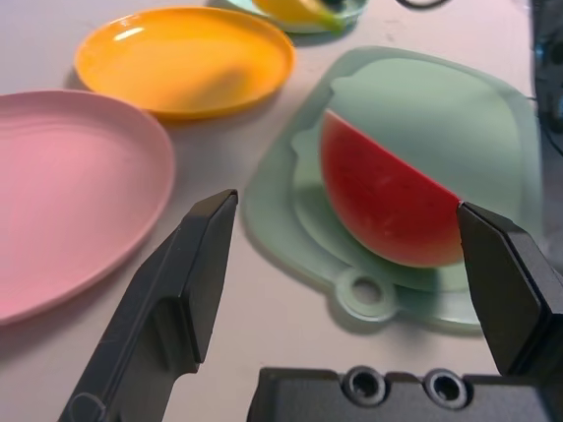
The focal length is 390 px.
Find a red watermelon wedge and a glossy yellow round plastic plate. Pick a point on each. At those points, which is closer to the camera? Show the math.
Red watermelon wedge: at (395, 210), depth ≈ 22.9 cm
Glossy yellow round plastic plate: at (178, 62), depth ≈ 39.4 cm
Comparison: 22.9 < 39.4
Closer: red watermelon wedge
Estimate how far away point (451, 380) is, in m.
0.060
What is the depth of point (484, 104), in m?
0.403
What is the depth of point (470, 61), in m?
0.472
